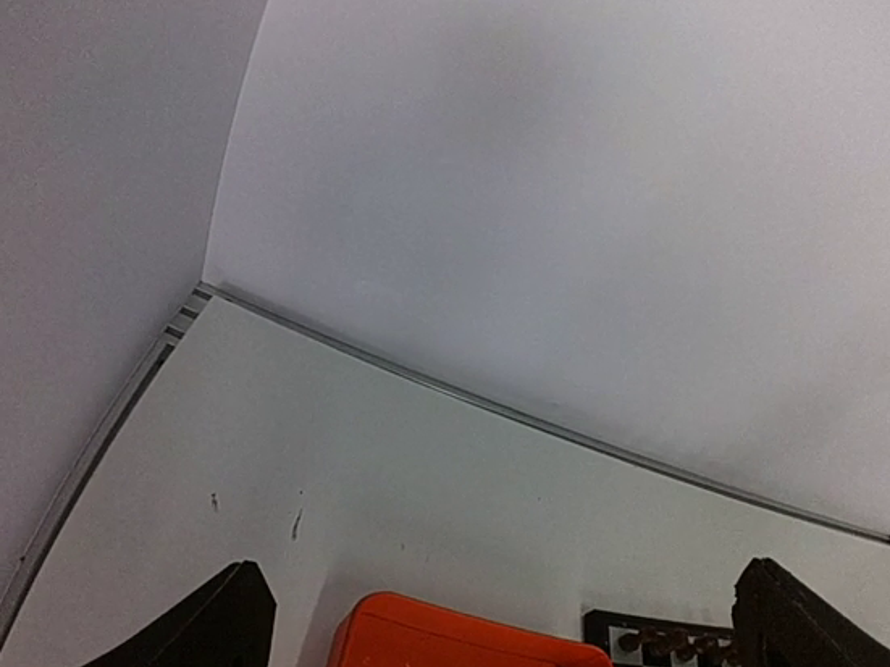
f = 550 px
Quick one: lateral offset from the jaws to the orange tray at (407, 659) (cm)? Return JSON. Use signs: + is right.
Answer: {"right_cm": -6.4}
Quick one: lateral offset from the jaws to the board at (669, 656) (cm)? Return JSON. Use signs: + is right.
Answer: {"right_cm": 14.3}
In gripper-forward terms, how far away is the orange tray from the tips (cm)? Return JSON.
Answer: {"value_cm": 13.3}
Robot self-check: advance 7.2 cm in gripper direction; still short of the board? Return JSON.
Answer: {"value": true}
